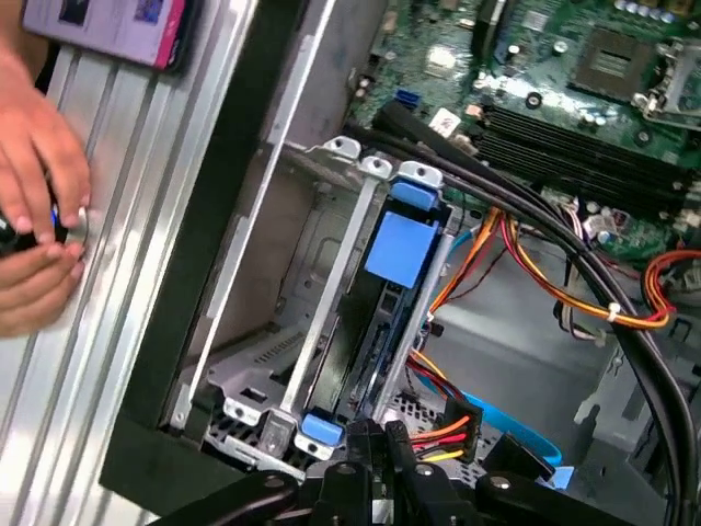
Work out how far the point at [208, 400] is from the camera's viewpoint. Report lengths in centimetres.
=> 18.1 cm.
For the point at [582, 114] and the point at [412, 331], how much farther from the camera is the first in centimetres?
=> 10.4 cm.
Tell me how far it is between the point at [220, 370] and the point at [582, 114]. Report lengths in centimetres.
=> 28.1 cm.
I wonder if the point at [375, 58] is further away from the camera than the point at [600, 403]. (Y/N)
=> Y.
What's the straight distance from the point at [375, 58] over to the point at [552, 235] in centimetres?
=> 17.4 cm.
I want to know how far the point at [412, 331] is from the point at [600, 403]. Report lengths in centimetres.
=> 15.1 cm.
